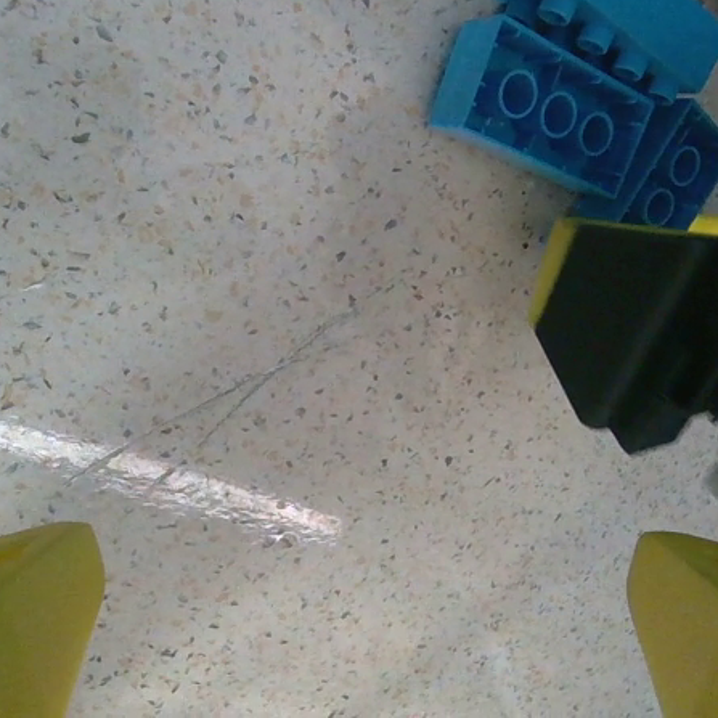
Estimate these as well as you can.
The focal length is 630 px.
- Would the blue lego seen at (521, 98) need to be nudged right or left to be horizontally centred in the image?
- left
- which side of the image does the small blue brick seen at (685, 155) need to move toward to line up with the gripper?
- left
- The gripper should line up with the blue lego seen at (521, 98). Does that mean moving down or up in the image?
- up
